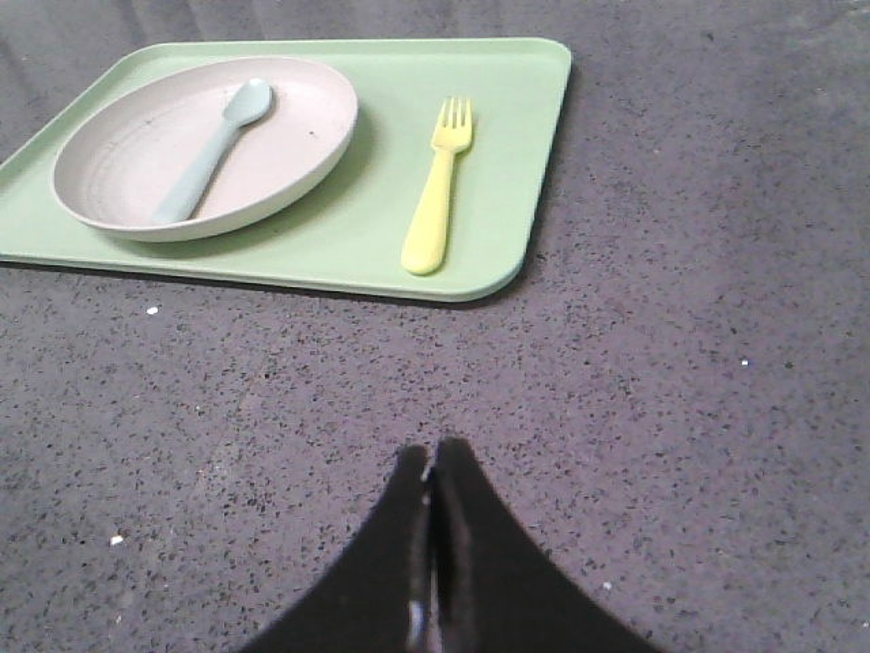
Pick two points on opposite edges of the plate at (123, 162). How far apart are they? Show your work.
True size ≈ 19.0 cm
Opposite edges: (58, 200), (356, 101)
Size in pixels = √((356 − 58)² + (200 − 101)²) = 314 px
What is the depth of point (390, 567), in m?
0.076
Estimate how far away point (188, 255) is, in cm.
38.7
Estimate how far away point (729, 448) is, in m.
0.264
